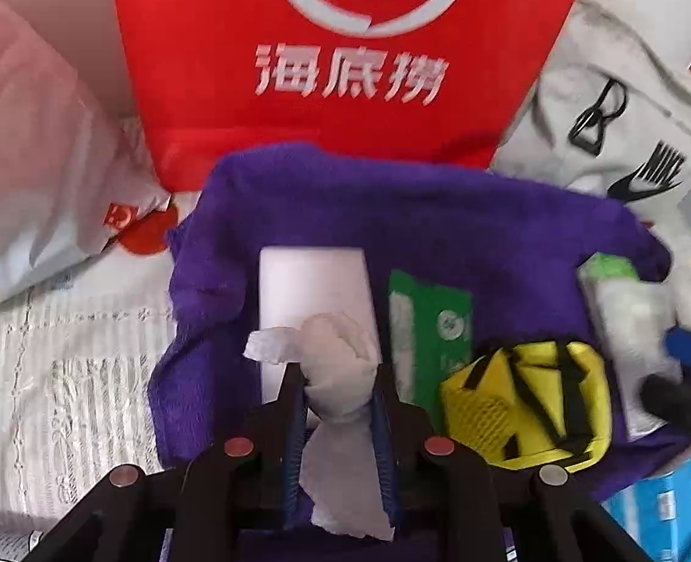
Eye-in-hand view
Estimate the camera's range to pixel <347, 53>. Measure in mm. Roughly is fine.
That's 155 millimeters.
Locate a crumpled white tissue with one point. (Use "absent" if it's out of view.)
<336, 381>
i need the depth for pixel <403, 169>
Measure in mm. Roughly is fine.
That's 217 millimeters.
